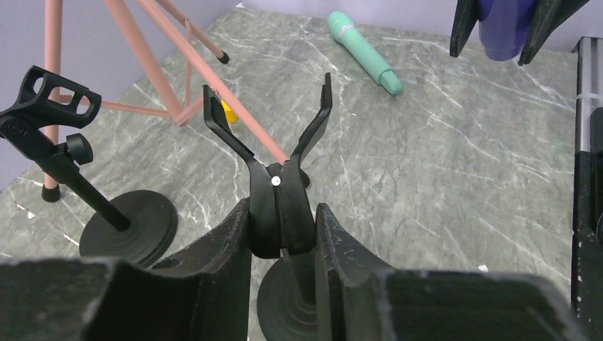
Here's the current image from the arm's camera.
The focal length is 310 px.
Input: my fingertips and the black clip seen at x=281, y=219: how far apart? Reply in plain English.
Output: The straight-line distance between the gripper tips and the black clip seen at x=281, y=219 is 0.024 metres.
